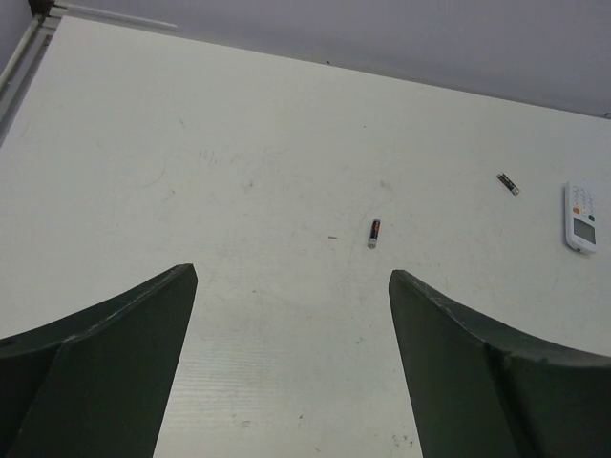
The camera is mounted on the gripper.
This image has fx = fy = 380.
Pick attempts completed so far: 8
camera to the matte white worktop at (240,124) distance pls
~53.4 centimetres
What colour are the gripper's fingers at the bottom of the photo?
The gripper's fingers are black.
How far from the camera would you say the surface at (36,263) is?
~37.0 centimetres
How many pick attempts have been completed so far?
8 pick attempts
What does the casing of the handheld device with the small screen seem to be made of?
Hard plastic
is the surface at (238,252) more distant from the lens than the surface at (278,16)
no
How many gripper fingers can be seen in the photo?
Two gripper fingers can be seen.
